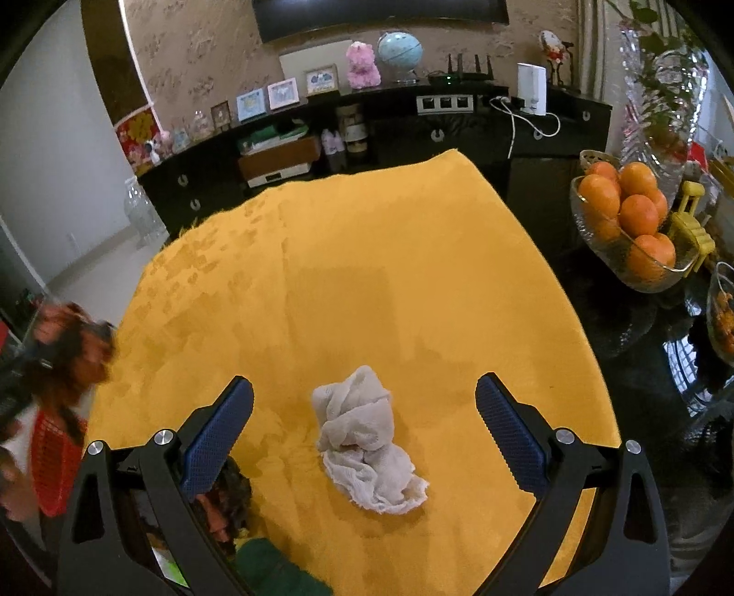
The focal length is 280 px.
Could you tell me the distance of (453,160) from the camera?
1.268 ft

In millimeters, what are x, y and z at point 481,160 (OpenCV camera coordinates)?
(478, -577, 988)

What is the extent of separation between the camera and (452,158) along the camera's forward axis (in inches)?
15.41

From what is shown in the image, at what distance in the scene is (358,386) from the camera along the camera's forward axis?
0.478ft

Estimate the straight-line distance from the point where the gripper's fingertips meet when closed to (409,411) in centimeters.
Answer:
5.9

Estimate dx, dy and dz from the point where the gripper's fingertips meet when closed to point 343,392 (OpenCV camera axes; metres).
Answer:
(-0.013, 0.011, 0.014)

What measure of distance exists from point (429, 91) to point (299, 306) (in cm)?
100.6

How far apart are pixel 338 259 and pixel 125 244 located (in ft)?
6.913

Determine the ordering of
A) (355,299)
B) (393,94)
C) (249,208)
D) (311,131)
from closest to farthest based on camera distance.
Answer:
(355,299) < (249,208) < (393,94) < (311,131)

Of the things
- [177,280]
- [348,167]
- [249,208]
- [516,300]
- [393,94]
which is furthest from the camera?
[348,167]

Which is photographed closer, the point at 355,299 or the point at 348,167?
the point at 355,299

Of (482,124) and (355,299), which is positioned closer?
(355,299)

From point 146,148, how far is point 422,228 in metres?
1.378

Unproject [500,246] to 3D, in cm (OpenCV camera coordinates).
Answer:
(12.8, -5.1, 24.4)

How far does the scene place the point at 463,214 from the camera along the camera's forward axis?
29.0 centimetres

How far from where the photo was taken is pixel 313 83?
833 millimetres

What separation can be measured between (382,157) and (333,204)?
0.767m

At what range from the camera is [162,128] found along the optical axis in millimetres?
1066

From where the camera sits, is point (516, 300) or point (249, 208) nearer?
point (516, 300)

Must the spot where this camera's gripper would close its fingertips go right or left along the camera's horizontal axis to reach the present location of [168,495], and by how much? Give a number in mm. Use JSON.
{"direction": "left", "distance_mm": 48}

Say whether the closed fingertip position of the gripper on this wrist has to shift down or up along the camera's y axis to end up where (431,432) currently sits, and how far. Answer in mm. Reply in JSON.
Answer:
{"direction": "down", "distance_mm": 44}

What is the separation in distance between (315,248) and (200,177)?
3.470 feet

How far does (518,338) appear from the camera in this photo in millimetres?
184

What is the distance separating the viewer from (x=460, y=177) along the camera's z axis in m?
0.346

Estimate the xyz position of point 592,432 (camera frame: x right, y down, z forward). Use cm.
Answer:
(14.1, 8.2, 11.9)

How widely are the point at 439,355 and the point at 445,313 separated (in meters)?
0.037

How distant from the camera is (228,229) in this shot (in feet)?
1.187
